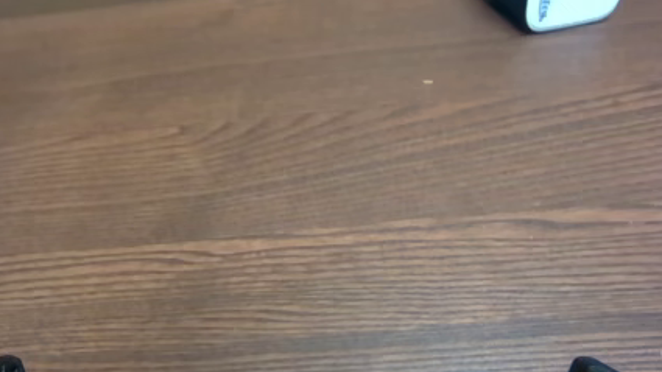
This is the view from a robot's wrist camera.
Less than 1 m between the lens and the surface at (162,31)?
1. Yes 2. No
1. Yes

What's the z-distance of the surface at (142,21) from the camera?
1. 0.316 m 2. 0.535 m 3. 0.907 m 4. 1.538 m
2. 0.535 m

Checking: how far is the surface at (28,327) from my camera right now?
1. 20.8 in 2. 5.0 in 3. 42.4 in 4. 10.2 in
4. 10.2 in

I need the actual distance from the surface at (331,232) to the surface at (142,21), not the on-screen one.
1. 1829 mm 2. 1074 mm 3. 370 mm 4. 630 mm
3. 370 mm

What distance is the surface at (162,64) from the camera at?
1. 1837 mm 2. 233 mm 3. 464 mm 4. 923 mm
3. 464 mm

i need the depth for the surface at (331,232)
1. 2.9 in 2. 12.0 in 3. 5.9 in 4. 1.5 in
2. 12.0 in

